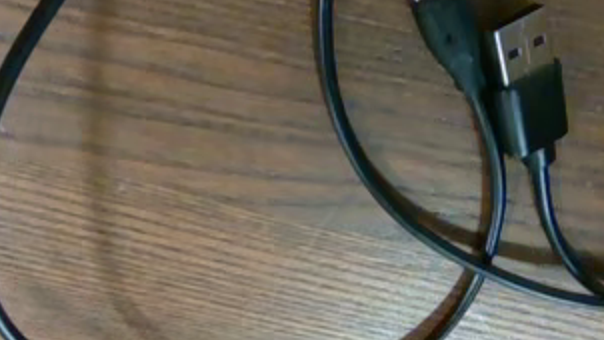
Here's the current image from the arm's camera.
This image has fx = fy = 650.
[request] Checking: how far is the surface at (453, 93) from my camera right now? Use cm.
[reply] about 14.3 centimeters
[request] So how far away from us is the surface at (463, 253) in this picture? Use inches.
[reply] about 6.0 inches
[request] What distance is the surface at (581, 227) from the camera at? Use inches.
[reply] about 6.3 inches
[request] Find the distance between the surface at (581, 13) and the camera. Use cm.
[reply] about 13.9 centimeters
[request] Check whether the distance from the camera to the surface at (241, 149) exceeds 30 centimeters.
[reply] nope
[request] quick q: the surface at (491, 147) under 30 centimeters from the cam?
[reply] yep
